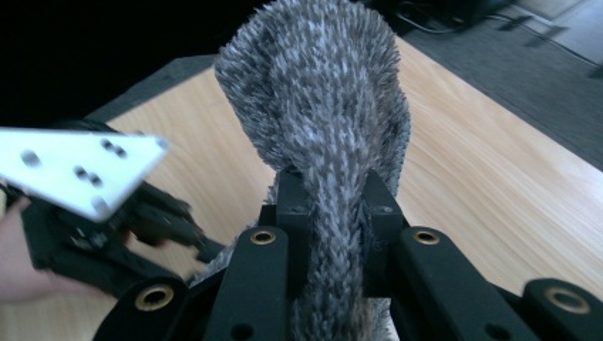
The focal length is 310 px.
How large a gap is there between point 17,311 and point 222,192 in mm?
234

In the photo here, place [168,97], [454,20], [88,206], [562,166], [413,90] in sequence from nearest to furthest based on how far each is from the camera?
[88,206] → [562,166] → [413,90] → [168,97] → [454,20]

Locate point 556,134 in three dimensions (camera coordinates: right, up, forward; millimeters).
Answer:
(896, 129, 1067)

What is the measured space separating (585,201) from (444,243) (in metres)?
0.342

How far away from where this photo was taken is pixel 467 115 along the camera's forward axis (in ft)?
1.216

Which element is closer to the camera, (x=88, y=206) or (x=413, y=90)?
(x=88, y=206)

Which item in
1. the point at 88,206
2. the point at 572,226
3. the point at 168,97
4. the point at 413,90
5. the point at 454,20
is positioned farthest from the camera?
the point at 454,20

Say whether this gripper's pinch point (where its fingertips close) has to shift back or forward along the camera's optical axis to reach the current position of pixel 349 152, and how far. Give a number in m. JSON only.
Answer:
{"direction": "back", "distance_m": 0.026}

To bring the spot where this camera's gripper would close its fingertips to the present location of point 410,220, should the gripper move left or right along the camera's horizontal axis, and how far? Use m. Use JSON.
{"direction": "right", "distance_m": 0.103}

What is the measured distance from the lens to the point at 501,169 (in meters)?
0.330

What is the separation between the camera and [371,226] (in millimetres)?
77

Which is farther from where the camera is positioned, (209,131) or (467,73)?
(467,73)

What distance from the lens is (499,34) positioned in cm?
135.0

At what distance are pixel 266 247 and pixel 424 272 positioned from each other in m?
0.033

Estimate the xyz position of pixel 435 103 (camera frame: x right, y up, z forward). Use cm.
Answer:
(17.0, 8.6, 38.5)

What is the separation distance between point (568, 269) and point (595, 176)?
0.111 metres

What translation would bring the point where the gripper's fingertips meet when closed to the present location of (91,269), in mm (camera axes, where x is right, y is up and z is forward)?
(-128, -48, 62)

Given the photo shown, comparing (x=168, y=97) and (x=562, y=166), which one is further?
(x=168, y=97)

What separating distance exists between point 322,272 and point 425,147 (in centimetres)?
31.3

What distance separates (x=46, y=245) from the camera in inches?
6.61

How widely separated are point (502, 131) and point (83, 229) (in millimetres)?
409

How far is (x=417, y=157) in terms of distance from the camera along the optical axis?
350mm

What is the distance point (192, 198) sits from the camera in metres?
0.355

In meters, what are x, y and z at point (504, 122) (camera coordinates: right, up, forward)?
(0.240, 0.057, 0.361)

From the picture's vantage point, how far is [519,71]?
1.233m

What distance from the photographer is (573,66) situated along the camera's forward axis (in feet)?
3.997

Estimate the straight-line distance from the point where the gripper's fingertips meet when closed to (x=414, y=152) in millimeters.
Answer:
271
